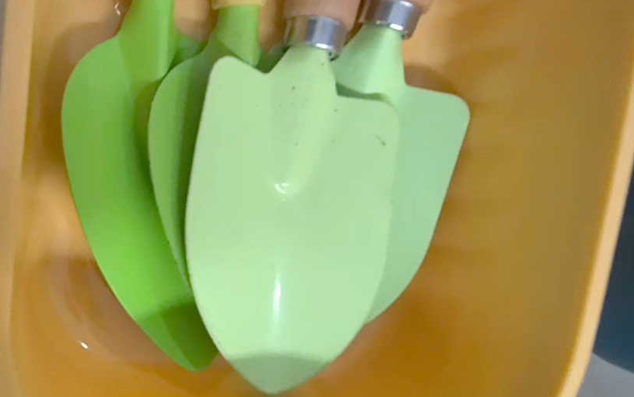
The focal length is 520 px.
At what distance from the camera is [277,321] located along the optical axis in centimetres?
16.8

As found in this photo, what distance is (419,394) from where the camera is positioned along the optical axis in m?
0.19

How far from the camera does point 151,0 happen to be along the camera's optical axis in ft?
0.51

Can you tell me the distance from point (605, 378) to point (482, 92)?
5.87 inches

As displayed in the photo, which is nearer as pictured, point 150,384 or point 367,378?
point 150,384

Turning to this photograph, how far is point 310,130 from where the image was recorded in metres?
0.18

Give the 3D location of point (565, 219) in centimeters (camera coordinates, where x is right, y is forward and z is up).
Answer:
(6.4, 17.8, -0.7)

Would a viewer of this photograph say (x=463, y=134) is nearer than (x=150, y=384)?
No

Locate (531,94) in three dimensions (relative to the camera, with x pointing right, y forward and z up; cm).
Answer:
(5.9, 19.3, 2.8)

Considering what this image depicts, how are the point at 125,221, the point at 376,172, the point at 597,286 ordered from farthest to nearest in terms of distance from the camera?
the point at 376,172, the point at 597,286, the point at 125,221

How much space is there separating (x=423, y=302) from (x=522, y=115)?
0.209 ft

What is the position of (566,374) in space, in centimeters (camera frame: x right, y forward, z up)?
(6.3, 16.8, -4.6)

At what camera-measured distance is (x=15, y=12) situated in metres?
0.09

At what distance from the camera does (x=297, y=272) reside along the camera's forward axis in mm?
173

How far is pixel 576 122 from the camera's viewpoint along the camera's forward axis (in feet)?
0.59

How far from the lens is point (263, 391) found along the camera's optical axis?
0.16 metres

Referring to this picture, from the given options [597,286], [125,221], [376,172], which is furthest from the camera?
[376,172]

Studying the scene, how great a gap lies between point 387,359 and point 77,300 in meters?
0.11

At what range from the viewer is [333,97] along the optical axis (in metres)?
0.18

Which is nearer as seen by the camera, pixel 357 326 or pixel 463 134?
pixel 357 326

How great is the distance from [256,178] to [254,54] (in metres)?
0.04

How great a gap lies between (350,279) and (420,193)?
0.04m

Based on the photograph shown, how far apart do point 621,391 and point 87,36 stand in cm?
27.1
